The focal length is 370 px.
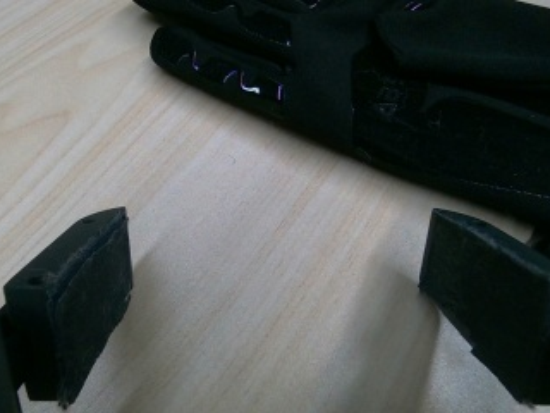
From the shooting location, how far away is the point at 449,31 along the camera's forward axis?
0.385ft

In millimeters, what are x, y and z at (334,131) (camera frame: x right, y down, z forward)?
(19, -24, 124)

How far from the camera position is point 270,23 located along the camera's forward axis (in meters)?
0.134

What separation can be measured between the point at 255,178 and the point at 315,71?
0.042 meters

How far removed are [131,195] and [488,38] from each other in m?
0.118

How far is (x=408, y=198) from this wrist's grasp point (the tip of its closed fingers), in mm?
44

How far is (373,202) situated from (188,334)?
6.9 centimetres

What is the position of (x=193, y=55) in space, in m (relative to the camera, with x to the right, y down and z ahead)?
(-0.030, -0.055, 0.135)

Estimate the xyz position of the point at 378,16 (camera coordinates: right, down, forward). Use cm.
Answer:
(3.5, -6.5, 13.0)

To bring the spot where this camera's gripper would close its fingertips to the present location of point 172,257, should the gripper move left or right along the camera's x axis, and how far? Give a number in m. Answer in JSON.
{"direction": "left", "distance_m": 0.030}

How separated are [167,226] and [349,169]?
6.2cm

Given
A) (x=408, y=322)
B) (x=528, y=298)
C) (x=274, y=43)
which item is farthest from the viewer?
(x=274, y=43)

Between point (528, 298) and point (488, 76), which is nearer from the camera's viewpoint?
point (528, 298)

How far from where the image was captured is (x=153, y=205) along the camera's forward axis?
114mm

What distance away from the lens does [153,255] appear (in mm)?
107

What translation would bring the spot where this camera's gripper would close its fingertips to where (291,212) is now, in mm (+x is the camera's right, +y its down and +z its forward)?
(5, -6, 3)

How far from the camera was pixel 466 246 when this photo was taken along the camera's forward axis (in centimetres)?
8.1

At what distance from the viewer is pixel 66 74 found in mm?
136

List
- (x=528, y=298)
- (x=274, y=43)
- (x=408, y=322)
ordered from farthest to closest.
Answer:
(x=274, y=43)
(x=408, y=322)
(x=528, y=298)

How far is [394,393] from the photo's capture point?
96 mm

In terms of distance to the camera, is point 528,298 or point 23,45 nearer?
point 528,298

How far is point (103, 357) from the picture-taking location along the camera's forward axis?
9.4cm

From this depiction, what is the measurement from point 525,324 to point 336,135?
0.074m

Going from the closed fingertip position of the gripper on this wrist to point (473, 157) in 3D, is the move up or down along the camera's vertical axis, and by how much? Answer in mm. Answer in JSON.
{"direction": "up", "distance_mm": 21}

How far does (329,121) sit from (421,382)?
0.262ft

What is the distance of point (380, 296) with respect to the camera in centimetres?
10.8
